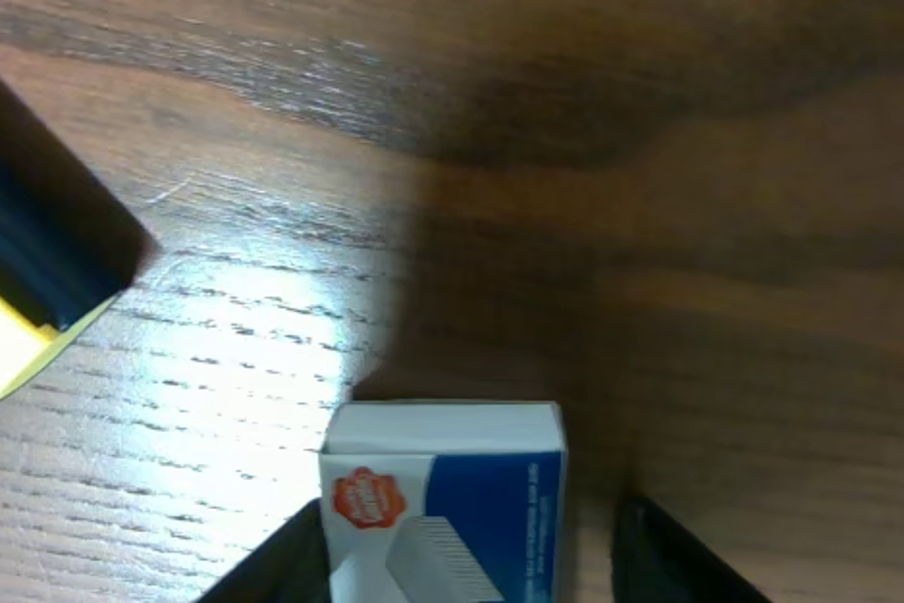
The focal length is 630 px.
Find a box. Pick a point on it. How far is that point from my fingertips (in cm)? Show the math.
Where the fingertips would meet: pixel (471, 546), depth ≈ 9.5 cm
Box: pixel (442, 472), depth ≈ 7.6 cm
Ahead = object depth − fingertip depth = 7.6 − 9.5 = -1.9 cm
Right of the fingertips ≈ -0.3 cm
Down from the fingertips ≈ -1.6 cm
Total distance = √(ahead² + right² + down²) = √((-1.9)² + (-0.3)² + (-1.6)²) = 2.5 cm
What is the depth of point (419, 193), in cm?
7.9
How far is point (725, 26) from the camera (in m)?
0.070
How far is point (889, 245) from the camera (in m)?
0.079
